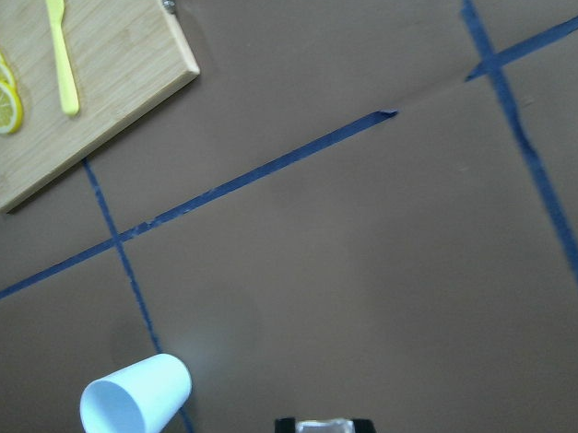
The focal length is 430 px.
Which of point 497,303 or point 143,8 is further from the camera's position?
point 143,8

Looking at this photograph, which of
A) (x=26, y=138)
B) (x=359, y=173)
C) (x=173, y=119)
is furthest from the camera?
(x=26, y=138)

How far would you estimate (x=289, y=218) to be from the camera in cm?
38.1

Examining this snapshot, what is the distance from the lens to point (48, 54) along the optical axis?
17.54 inches

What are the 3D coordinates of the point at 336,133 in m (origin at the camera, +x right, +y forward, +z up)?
(0.039, 0.356, 0.070)

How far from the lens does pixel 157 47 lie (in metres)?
0.39

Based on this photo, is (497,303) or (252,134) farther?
(252,134)

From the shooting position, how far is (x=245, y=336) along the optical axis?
1.353 feet

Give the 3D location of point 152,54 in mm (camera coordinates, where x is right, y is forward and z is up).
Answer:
(-127, 396, 151)

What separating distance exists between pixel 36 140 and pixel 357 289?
1.251 feet

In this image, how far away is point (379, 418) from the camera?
370mm

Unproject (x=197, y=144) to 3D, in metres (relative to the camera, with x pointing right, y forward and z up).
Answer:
(-0.087, 0.408, 0.069)

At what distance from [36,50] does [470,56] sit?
0.43 metres

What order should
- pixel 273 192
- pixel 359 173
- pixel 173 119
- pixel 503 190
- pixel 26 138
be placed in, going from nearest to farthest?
pixel 503 190, pixel 359 173, pixel 273 192, pixel 173 119, pixel 26 138

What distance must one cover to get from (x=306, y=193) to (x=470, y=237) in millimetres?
136

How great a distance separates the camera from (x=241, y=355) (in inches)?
16.41

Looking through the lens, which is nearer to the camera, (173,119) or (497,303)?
(497,303)

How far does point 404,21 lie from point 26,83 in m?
0.40

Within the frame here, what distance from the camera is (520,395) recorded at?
1.065 ft

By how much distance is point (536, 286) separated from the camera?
0.31 metres

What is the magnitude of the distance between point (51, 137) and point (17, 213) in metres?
0.12

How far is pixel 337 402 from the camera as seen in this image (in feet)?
1.26

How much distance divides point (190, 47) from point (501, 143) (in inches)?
11.12
